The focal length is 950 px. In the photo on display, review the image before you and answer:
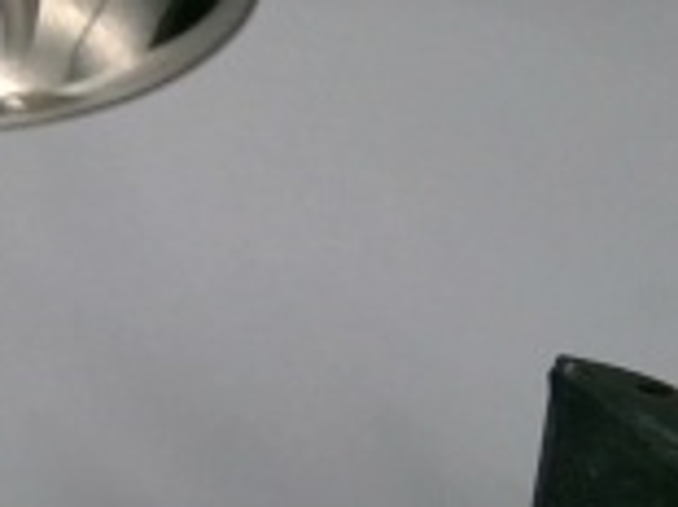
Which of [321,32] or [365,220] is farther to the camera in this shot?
[321,32]

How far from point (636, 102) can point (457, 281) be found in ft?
0.257

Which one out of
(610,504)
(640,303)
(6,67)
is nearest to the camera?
(610,504)

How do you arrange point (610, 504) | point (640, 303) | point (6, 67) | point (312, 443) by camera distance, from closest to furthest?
point (610, 504) < point (312, 443) < point (640, 303) < point (6, 67)

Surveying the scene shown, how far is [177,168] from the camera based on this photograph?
0.228 metres

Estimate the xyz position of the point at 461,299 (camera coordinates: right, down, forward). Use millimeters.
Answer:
(24, 10, 203)

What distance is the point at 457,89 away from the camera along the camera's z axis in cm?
25.5

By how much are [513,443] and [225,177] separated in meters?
0.092

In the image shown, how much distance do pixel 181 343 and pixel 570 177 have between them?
0.326 ft

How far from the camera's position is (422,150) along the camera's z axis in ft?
0.777

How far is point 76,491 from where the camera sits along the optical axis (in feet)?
0.536

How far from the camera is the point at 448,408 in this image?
0.183m

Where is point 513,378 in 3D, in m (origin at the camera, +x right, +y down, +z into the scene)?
(0.032, 0.024, 0.189)

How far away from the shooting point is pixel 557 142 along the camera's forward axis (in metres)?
0.241

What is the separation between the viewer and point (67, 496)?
0.163m

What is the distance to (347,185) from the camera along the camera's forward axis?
0.743ft

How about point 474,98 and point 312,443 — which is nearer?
point 312,443

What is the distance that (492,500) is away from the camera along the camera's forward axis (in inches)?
6.69

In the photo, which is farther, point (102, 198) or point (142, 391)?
point (102, 198)

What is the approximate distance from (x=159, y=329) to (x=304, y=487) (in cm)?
4.7

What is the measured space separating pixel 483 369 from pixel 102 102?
121mm

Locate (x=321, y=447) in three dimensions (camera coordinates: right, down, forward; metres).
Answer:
(-0.003, 0.036, 0.175)

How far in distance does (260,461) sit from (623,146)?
122 millimetres
